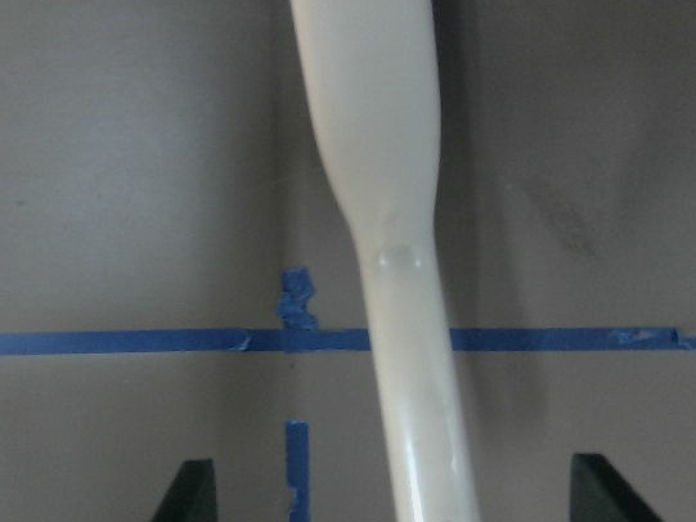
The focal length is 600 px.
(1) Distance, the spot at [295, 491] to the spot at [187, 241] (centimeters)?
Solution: About 12cm.
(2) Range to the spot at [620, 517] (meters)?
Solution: About 0.12m.
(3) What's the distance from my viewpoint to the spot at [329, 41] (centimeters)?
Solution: About 16cm.
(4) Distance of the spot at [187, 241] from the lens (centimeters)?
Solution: About 24cm.
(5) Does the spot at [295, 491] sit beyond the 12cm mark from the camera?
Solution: Yep.
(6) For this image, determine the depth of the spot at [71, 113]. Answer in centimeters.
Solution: About 23cm.
